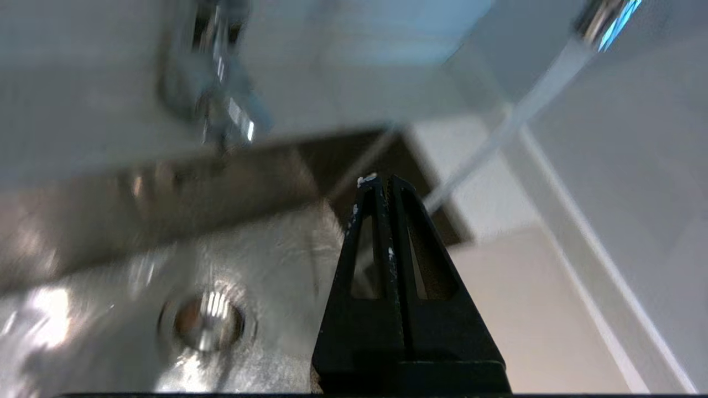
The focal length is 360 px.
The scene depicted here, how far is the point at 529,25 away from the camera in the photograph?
0.44 m

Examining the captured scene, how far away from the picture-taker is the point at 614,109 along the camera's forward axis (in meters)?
0.40

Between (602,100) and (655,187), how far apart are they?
111mm

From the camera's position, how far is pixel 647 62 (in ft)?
1.20

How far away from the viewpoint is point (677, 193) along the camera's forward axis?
377 millimetres

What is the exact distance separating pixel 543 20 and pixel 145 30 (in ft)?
1.40

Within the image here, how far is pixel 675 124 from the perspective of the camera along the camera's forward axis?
364mm

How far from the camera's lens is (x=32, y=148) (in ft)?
0.82

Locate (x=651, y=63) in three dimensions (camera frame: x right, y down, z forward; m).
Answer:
(0.303, -0.144, 0.365)

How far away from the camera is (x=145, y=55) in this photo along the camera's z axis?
316 mm

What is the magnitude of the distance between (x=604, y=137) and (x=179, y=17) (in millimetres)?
455

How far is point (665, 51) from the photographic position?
1.164 ft

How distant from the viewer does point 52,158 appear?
25.6 cm

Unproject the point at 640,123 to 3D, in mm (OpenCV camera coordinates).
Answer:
(307, -87, 383)

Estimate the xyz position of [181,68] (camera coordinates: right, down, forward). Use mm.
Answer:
(-146, -114, 300)
